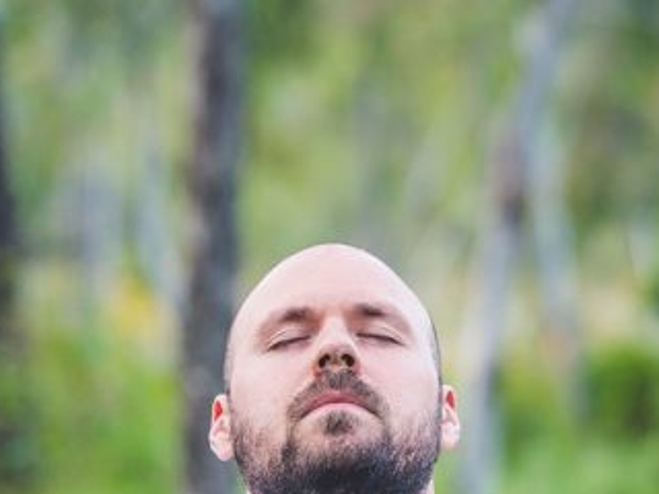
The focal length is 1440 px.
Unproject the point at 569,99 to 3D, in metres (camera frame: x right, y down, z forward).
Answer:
(4.08, -2.51, 24.40)

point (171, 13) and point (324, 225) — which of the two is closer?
point (171, 13)

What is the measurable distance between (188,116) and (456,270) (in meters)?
30.3

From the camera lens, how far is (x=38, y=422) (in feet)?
19.2

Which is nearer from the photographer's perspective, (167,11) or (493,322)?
(493,322)

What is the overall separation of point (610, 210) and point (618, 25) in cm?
499

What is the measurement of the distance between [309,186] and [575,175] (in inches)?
515

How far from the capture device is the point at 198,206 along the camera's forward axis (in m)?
6.57

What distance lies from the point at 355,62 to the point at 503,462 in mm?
9534

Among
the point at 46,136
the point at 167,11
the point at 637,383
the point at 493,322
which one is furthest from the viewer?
the point at 46,136

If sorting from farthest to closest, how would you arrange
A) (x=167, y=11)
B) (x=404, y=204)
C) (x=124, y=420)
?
(x=404, y=204)
(x=167, y=11)
(x=124, y=420)

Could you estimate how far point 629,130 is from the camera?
2437 cm

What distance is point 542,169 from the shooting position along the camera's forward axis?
73.5 ft

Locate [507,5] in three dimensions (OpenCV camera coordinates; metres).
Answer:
(2.69, -3.66, 21.62)

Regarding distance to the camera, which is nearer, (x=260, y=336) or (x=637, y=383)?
(x=260, y=336)

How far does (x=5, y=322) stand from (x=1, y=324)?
0.19 ft

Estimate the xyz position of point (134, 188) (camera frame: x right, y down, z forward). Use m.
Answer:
(-4.62, -1.40, 34.34)

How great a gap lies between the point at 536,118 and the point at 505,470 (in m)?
8.50

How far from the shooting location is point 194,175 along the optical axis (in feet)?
21.8

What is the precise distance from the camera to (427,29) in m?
23.9

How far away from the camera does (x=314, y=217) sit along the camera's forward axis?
41.1 m

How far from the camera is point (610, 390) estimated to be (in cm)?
1814

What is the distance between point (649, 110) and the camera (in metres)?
23.6
